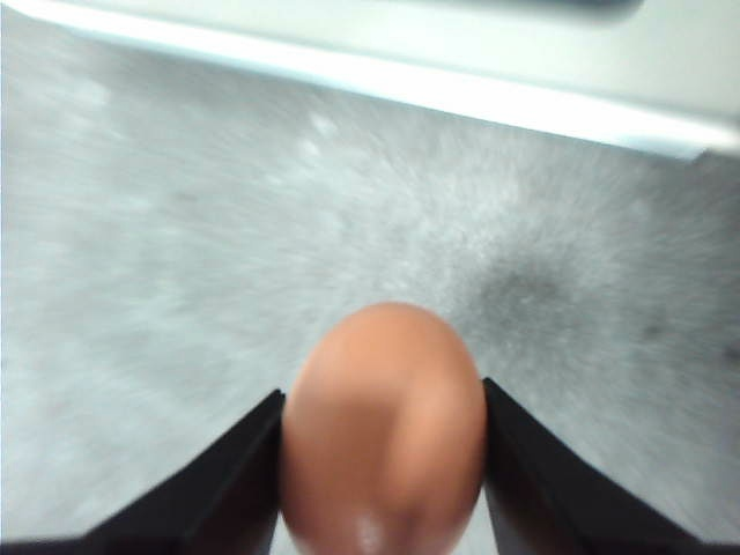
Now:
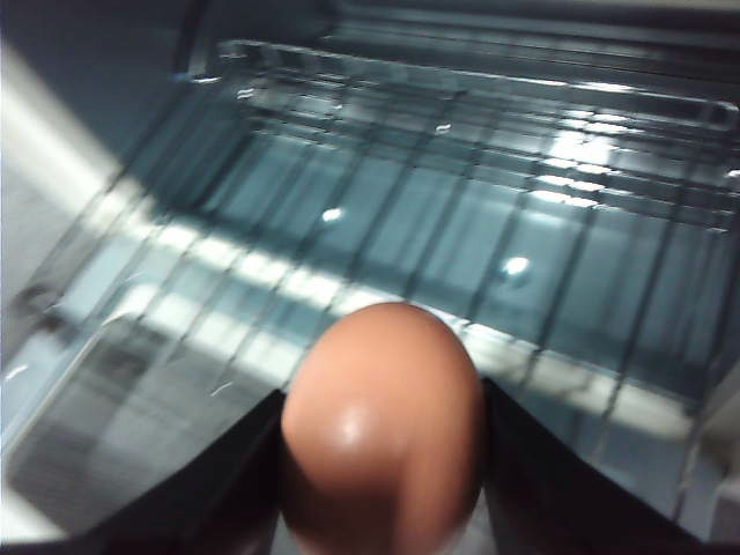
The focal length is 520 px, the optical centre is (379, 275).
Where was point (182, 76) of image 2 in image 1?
out of view
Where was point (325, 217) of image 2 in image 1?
out of view
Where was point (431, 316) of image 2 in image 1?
moved
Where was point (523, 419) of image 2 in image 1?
on the gripper
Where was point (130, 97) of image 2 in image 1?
out of view
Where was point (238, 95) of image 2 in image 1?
out of view
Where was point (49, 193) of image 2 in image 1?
out of view
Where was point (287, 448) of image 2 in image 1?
on the gripper
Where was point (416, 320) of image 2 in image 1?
moved
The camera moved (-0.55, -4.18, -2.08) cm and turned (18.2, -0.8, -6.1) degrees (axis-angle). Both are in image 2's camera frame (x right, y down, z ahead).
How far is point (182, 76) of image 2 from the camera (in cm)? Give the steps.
Same point in image 1: out of view, so can't triangulate
Depth ≈ 27.7 cm
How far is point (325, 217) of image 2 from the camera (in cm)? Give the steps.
Same point in image 1: out of view, so can't triangulate
Depth ≈ 28.2 cm
